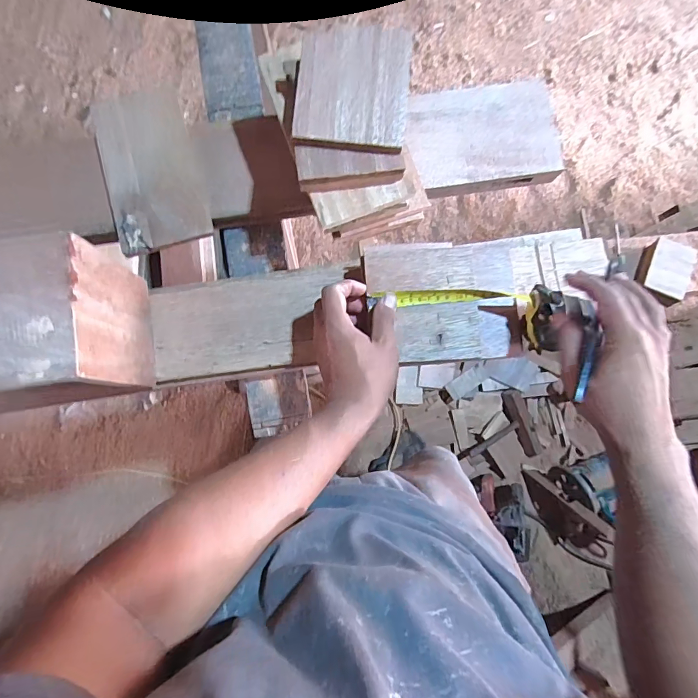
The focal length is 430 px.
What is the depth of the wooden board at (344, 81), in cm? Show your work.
Edge pixels: (352, 26), (352, 150)
Physical size ≈ 12.2 cm
Size in the image = 150 − 26 = 124 px
Depth = focal length × physical size ÷ size in the image = 430 × 12.2 ÷ 124 = 42.3 cm
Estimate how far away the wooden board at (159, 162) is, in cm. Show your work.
Edge pixels: (132, 93), (170, 246)
Physical size ≈ 19.7 cm
Size in the image = √((170 − 132)² + (246 − 93)²) = 158 px
Depth = focal length × physical size ÷ size in the image = 430 × 19.7 ÷ 158 = 53.6 cm
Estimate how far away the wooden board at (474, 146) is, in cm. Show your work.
Edge pixels: (408, 149), (557, 128)
Physical size ≈ 19.7 cm
Size in the image = √((557 − 408)² + (149 − 128)²) = 150 px
Depth = focal length × physical size ÷ size in the image = 430 × 19.7 ÷ 150 = 56.5 cm
